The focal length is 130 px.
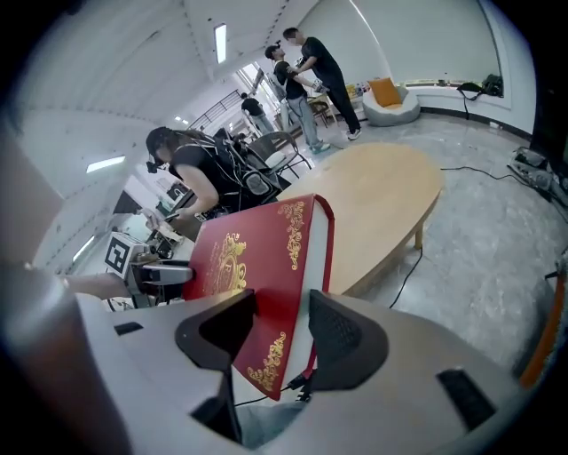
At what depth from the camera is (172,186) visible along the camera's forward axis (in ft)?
12.465

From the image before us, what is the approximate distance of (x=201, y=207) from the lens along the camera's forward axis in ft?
2.017

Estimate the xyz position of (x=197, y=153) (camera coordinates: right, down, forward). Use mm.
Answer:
(-420, -358, 530)

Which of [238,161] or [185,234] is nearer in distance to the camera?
[238,161]

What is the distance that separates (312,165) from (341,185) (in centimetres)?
152.2

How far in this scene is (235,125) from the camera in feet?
11.683

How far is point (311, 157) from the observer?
1946mm

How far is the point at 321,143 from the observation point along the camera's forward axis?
189.7cm

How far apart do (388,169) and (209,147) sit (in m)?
0.768

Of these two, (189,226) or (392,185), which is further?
(189,226)

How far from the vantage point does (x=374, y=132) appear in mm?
1403

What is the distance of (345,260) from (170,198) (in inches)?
223.03

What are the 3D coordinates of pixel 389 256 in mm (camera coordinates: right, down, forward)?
(218, 61, 232)

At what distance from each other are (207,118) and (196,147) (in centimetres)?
451.4

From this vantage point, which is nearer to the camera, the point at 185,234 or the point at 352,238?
the point at 352,238

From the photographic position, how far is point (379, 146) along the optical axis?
17.16 inches

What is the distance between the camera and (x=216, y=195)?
0.616 metres
